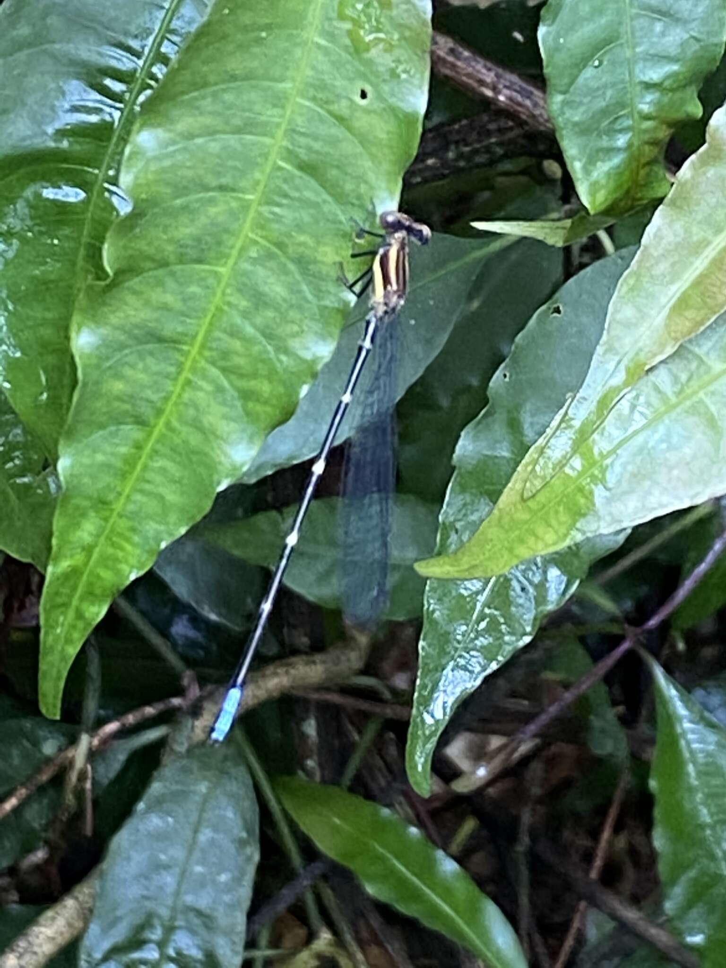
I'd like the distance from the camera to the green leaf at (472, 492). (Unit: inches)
6.6 in
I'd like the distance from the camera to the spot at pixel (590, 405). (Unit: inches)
5.7 in
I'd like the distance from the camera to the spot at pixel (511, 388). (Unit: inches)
6.7 in
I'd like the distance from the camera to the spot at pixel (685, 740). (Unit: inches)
7.5 in
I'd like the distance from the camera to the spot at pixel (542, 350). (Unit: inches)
6.8 in
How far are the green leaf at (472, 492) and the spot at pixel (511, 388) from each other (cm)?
1.2 cm
